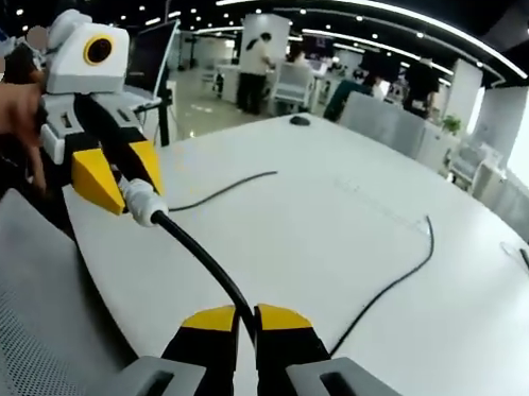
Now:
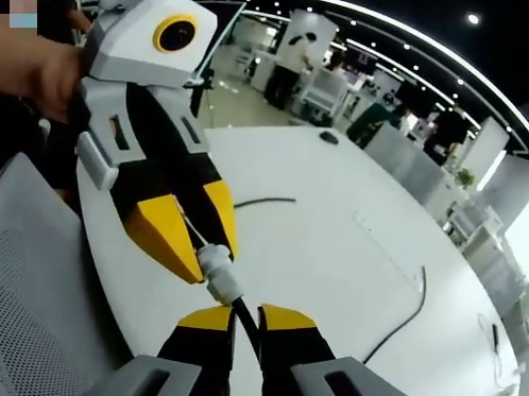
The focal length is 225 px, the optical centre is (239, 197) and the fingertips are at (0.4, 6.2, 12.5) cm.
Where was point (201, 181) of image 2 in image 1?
[127, 141]
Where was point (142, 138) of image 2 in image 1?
[84, 123]
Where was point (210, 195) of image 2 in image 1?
[135, 150]
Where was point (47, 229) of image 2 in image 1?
[43, 252]
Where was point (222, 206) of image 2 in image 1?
[146, 157]
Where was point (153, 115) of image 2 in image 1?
[92, 113]
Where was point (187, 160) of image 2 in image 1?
[118, 132]
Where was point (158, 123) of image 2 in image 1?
[96, 117]
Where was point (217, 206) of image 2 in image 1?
[141, 157]
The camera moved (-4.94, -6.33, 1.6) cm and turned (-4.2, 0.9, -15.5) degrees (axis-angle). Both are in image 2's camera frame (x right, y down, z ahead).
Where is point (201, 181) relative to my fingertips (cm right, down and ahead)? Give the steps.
In image 1: (127, 141)
Lens distortion: too large to triangulate
Depth by eye ≈ 13.2 cm
Right of the camera = (x - centre x) · depth / focal length = (201 - 239) · 13.2 / 225 = -2.2 cm
Down from the camera = (y - centre y) · depth / focal length = (181 - 197) · 13.2 / 225 = -0.9 cm
From the fingertips = (right, down, depth) - fingertips = (-2.2, -0.9, 13.2) - (0.4, 6.2, 12.5) = (-2.6, -7.1, 0.7) cm
Would the fingertips close on that exact spot? no
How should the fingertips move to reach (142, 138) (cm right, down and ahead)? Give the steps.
In image 1: (84, 123)
Lens distortion: too large to triangulate
Depth by eye ≈ 13.5 cm
Right of the camera ≈ -6.3 cm
Down from the camera ≈ -3.9 cm
From the fingertips = (right, down, depth) - fingertips = (-6.3, -3.9, 13.5) - (0.4, 6.2, 12.5) = (-6.7, -10.1, 1.0) cm
Would the fingertips close on that exact spot? no
